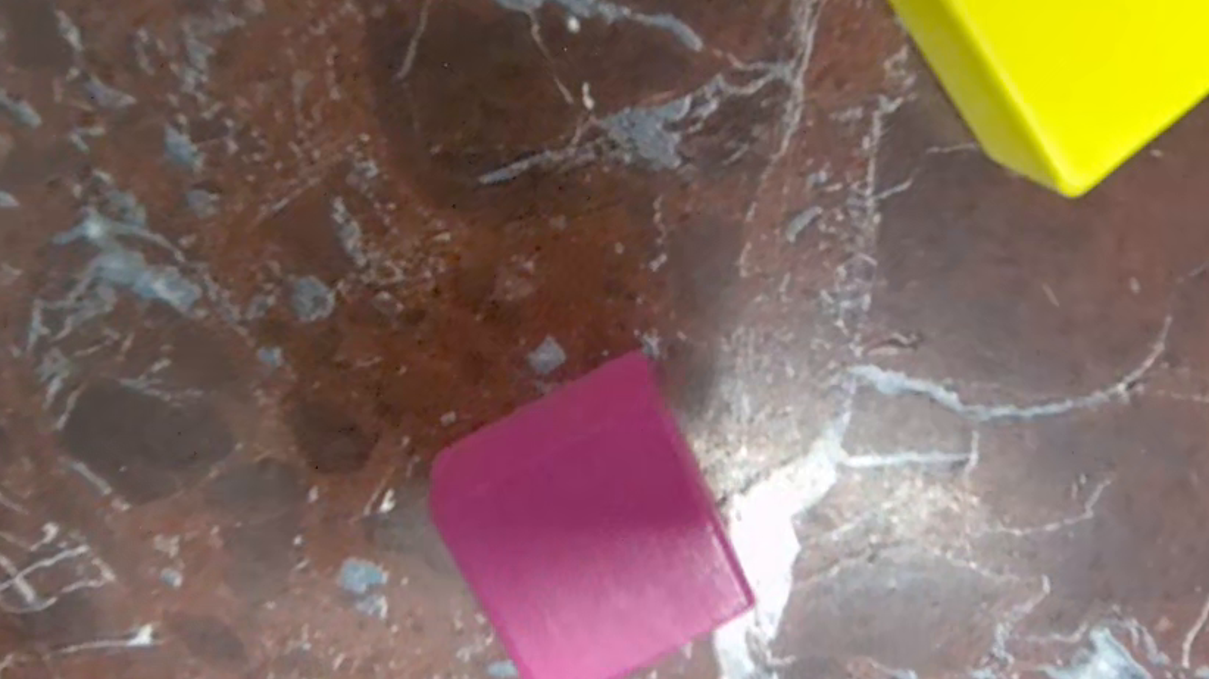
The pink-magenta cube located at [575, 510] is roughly three centimetres across.
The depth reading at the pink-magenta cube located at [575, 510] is twelve centimetres.
